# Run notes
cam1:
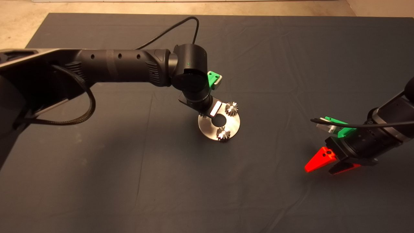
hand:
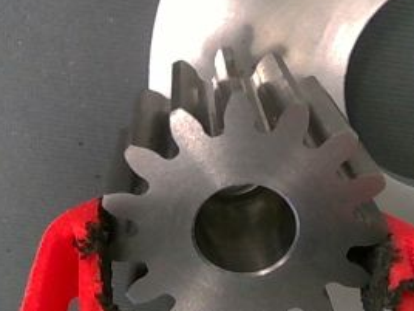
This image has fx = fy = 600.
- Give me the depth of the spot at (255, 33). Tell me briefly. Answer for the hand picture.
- Depth: 13.7 cm.
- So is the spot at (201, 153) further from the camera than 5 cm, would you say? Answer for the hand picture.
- yes
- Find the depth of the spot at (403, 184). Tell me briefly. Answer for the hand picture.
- Estimated at 15.0 cm.
